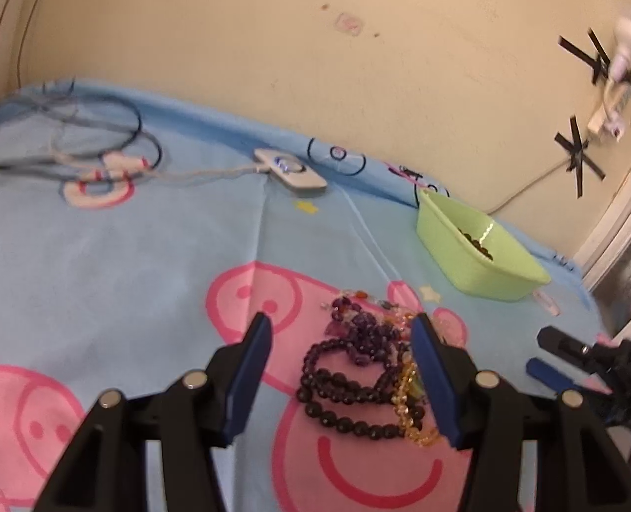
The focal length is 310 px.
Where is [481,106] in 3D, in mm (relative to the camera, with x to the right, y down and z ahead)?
(253, -232, 381)

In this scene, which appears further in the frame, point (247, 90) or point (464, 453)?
point (247, 90)

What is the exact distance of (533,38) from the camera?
0.297 meters

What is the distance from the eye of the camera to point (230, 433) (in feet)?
0.218

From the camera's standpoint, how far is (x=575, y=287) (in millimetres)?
505

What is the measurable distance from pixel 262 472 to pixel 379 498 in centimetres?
6.2

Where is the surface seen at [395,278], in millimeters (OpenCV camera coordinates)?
(75, 22, 281)

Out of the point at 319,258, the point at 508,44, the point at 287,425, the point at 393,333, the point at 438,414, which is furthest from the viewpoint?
the point at 508,44

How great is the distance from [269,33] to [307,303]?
33.6cm

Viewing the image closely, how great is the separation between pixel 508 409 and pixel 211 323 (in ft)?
0.511

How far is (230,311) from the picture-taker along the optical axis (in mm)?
182

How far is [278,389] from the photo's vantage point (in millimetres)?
154

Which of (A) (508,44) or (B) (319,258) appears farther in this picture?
(A) (508,44)

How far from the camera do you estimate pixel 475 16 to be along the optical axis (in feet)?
0.950

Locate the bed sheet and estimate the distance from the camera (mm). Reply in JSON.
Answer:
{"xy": [89, 241], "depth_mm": 171}

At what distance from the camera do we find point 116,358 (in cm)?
12.7

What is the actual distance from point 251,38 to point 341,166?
0.703 feet

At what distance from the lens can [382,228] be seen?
1.155ft
